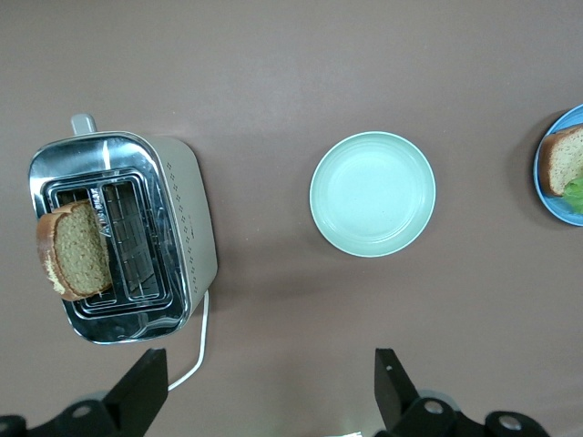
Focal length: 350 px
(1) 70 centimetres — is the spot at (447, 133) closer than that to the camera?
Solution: Yes
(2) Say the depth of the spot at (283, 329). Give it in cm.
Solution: 62.0 centimetres
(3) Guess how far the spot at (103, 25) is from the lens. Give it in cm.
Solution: 52.4 centimetres
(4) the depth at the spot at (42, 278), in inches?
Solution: 23.6 inches
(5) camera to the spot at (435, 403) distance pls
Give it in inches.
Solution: 4.1 inches
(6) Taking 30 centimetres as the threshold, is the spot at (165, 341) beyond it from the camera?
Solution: Yes
